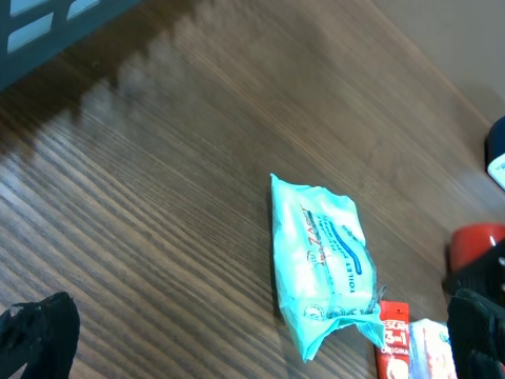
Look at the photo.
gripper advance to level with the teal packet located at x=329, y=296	8.2 centimeters.
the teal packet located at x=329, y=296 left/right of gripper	Right.
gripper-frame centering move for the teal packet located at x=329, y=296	Right: 3.5 centimeters and down: 7.2 centimeters.
